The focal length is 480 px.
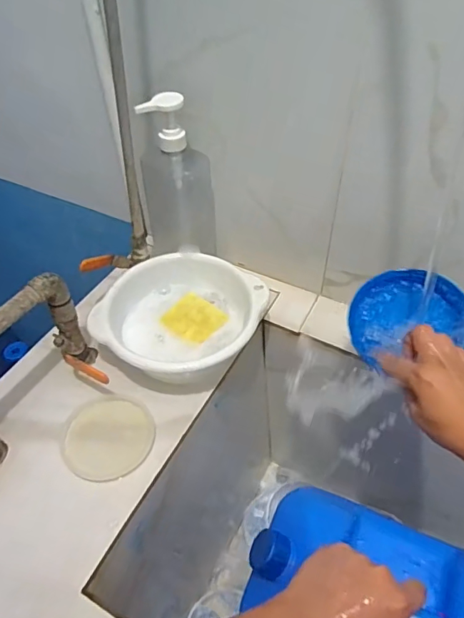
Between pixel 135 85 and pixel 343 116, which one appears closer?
pixel 343 116

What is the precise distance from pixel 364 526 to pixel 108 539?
0.270 meters

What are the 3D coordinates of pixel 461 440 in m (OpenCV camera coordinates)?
(0.189, 0.109, 0.393)

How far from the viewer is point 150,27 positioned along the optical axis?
0.592m

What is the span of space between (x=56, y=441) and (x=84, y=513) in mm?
99

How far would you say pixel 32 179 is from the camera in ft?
3.831

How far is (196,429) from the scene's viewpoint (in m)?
0.626

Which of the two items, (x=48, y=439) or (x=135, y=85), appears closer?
(x=48, y=439)

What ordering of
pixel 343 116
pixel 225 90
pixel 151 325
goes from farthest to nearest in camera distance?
pixel 151 325 → pixel 225 90 → pixel 343 116

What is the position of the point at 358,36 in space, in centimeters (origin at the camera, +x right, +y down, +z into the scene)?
(12.9, -27.9, 48.6)

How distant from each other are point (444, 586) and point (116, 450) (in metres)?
0.372

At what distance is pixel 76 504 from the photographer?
541 mm

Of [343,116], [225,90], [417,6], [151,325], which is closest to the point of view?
[417,6]

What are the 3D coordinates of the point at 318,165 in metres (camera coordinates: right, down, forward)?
(0.110, -0.182, 0.601)

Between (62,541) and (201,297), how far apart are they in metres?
0.358

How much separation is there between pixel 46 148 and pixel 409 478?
1052 mm

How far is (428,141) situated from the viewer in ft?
1.700

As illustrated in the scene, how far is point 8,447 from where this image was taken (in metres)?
0.580

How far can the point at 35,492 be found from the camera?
0.552 metres

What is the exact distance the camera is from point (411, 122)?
1.680ft

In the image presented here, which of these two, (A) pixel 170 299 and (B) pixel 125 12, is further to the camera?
(A) pixel 170 299

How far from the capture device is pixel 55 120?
1.075 metres

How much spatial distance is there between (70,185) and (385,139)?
86.6 cm
